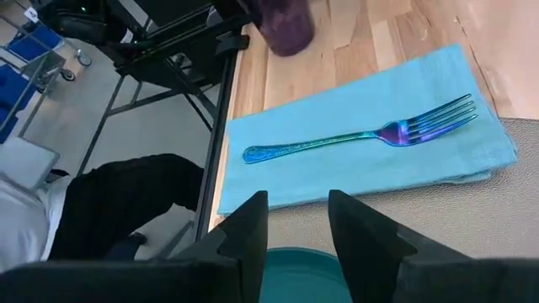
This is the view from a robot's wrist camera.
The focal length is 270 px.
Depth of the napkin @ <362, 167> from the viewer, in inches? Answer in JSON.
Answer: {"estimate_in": 8.8}
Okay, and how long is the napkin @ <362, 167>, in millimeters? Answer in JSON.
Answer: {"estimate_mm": 236}
